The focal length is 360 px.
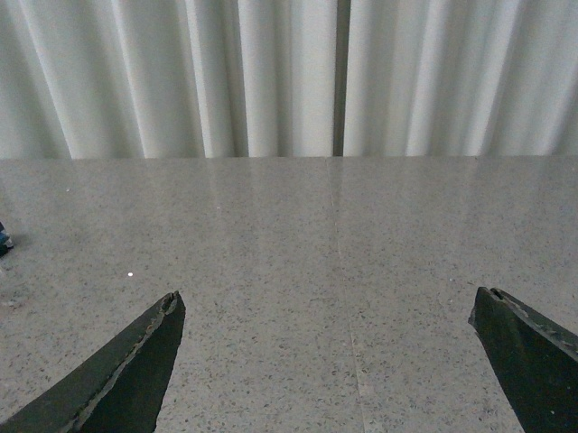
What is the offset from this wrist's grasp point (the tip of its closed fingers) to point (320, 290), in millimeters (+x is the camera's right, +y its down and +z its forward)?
(22, 45, 246)

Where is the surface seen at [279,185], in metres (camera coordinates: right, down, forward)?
(-0.015, -0.055, 0.557)

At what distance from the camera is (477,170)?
607 millimetres

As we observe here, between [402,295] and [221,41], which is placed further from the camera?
[221,41]

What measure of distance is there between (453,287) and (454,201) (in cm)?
19.8

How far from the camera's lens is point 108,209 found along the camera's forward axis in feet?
1.622

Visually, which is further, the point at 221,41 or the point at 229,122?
the point at 229,122

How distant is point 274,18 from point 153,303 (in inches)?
19.62

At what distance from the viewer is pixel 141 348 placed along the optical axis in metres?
0.076

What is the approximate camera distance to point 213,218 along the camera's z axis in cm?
46.9

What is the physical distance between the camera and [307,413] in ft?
0.791

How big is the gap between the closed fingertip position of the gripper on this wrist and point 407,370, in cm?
20.8

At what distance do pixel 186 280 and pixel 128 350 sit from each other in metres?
0.298

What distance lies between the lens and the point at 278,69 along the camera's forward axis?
2.088ft

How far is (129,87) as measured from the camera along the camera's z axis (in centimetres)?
63.8

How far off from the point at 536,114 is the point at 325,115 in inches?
15.10

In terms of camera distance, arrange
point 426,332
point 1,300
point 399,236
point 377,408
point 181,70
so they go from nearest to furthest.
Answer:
point 377,408
point 426,332
point 1,300
point 399,236
point 181,70

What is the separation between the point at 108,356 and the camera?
72 millimetres

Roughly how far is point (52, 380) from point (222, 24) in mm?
569

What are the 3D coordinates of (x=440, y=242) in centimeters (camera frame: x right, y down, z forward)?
(17.6, 2.5, 41.9)

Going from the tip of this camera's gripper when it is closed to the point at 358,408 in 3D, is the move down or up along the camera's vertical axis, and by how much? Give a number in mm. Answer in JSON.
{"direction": "down", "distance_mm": 106}

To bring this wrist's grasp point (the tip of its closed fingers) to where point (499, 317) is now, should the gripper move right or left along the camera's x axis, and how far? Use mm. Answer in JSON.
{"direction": "right", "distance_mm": 45}

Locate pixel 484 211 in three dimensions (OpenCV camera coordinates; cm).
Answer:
(26.3, -1.2, 48.1)

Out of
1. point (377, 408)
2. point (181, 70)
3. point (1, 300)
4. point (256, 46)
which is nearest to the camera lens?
point (377, 408)

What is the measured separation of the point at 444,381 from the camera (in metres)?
0.261

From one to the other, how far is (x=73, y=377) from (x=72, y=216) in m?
0.485

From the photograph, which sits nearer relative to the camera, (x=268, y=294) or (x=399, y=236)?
(x=268, y=294)
